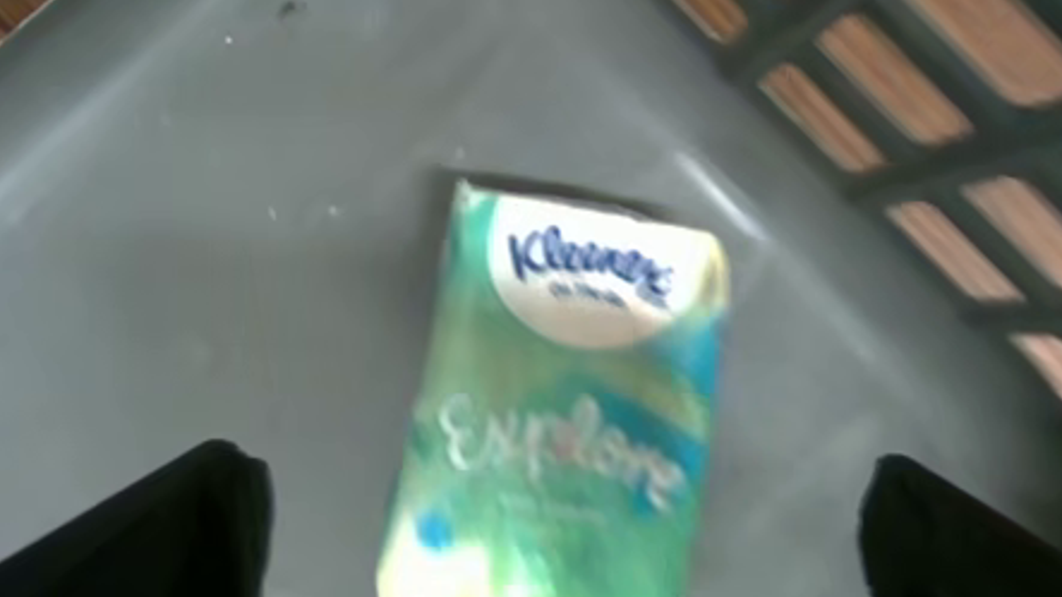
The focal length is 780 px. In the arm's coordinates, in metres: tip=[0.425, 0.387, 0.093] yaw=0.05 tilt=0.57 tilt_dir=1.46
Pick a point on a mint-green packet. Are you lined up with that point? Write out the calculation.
Mint-green packet: at (538, 317)
Spot straight below the gripper: (530, 429)
Error right in the picture ~ 0.001 m
Error up in the picture ~ 0.019 m
Picture right, in the arm's axes = (cos(yaw), sin(yaw)) = (cos(0.05), sin(0.05)) = (0.999, 0.050)
Picture up, in the arm's axes = (-sin(yaw), cos(yaw)) = (-0.050, 0.999)
Move = error right * picture right + error up * picture up = 0.001 * (0.999, 0.050) + 0.019 * (-0.050, 0.999) = (0.000, 0.019) m
New position = tip + move = (0.425, 0.387) + (0.000, 0.019) = (0.425, 0.406) m
Distance to move = sqrt(0.000**2 + 0.019**2) = 0.019 m
Lined up (within 0.02 m)? 0.019 < 0.02, so yes
